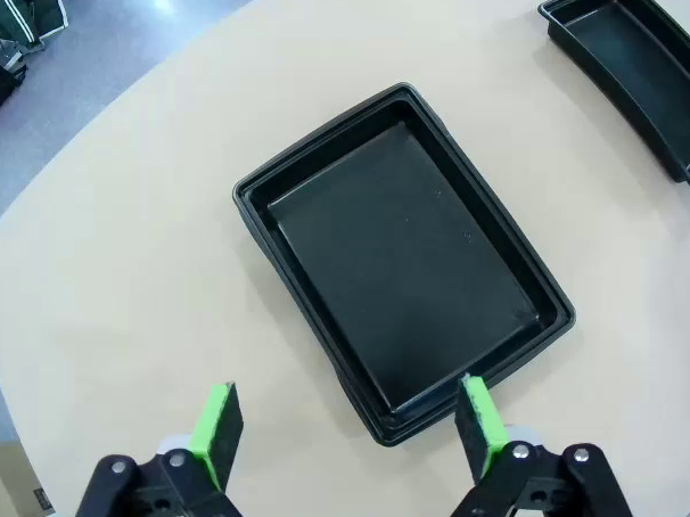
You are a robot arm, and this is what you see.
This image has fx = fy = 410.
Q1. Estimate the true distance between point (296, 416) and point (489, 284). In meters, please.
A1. About 0.15 m apart.

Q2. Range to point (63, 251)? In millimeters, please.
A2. About 308 mm from the camera.

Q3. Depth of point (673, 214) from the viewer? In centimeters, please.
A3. About 24 cm from the camera.

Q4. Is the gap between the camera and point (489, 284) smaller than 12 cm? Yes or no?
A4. no

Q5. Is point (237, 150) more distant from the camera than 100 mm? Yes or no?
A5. yes

